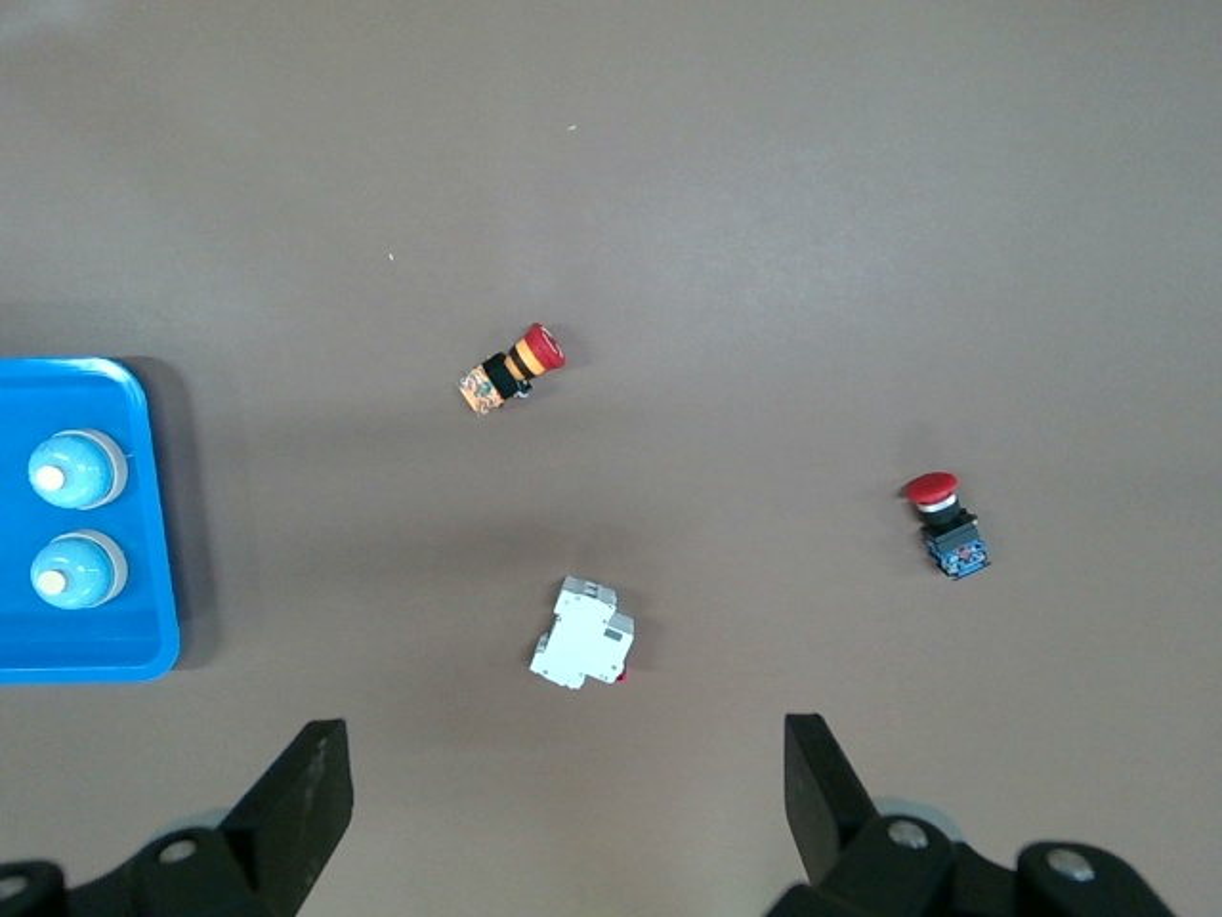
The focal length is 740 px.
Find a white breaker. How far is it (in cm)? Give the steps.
Pixel: (585, 635)
Endpoints: (569, 686), (609, 589)
Size in pixels = √((609 - 569)² + (686 - 589)²) = 105 px
Physical size ≈ 8.2 cm
Distance from the camera = focal length × physical size / size in pixels = 740 × 8.2 / 105 = 57.8 cm
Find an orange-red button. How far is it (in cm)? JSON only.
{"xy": [512, 369], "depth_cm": 54.9}
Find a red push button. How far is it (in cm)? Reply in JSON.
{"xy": [946, 522], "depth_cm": 56.2}
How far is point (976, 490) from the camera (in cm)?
58.3
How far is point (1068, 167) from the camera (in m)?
0.537
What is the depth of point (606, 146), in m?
0.544
